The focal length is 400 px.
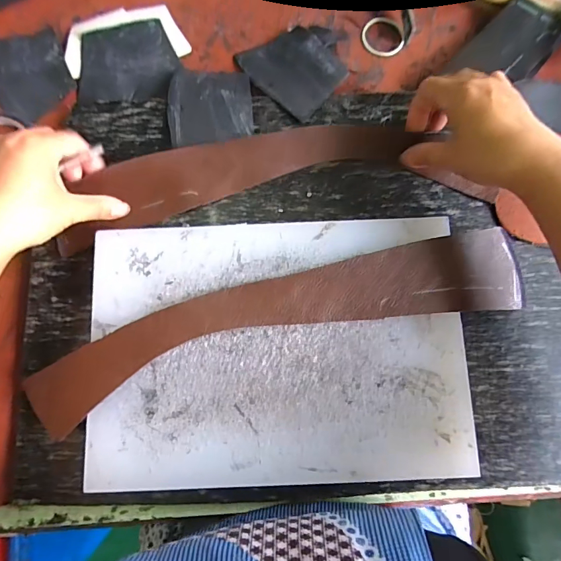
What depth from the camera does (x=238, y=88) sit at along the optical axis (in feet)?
1.258

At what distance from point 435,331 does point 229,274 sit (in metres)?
0.170

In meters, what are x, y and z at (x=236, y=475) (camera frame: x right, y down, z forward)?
(-0.033, 0.145, 0.295)

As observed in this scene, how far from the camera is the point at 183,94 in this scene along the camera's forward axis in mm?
379

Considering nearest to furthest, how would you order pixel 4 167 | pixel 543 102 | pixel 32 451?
pixel 4 167, pixel 32 451, pixel 543 102

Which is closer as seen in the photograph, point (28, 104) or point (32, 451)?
point (32, 451)

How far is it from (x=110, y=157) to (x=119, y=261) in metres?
0.110

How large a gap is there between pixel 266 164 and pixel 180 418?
0.228 meters

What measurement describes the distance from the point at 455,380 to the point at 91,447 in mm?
282

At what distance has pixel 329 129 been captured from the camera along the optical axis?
36.0cm

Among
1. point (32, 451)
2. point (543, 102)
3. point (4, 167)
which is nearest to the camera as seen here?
point (4, 167)

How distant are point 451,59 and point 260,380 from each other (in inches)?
14.43

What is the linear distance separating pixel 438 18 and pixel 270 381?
15.94 inches

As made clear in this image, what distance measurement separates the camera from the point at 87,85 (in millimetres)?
392

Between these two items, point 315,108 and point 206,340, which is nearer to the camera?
point 206,340

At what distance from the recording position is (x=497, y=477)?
320 mm

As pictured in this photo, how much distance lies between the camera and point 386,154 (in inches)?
14.56

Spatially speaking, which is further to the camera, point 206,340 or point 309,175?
point 309,175

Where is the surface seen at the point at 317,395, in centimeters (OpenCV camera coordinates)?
(2.8, 8.9, 30.5)

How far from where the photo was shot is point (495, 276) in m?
0.331

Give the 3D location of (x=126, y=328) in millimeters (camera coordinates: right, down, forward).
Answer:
(-121, 38, 312)

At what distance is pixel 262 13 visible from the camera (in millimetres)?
413
